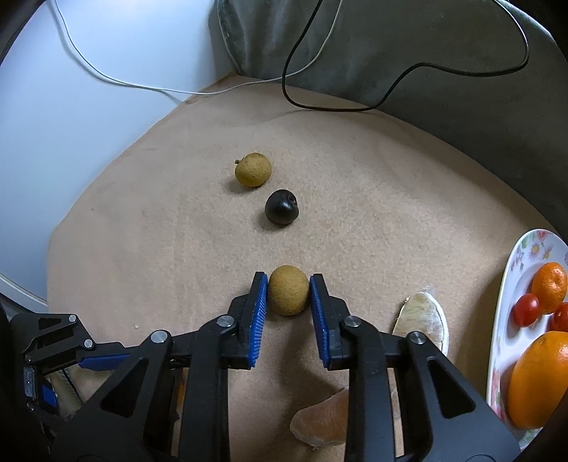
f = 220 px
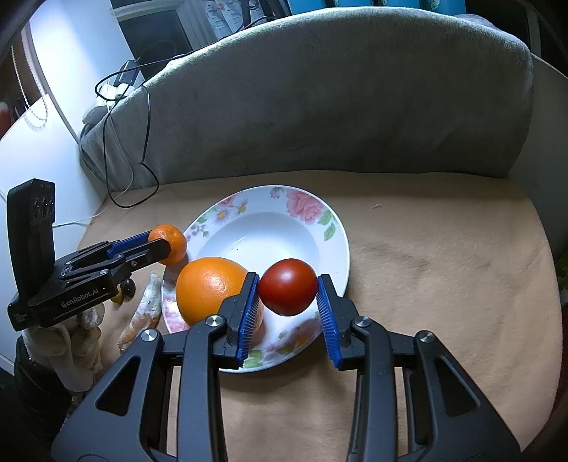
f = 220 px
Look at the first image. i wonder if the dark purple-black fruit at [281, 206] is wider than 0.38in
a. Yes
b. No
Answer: a. Yes
